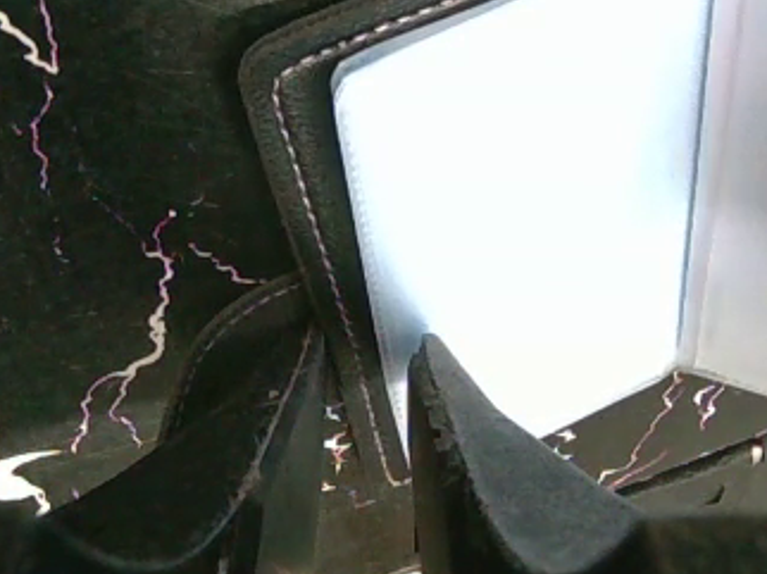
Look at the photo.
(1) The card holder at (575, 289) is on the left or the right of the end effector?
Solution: Pretty sure it's right.
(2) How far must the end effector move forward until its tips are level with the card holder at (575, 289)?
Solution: 0.009 metres from the fingertips.
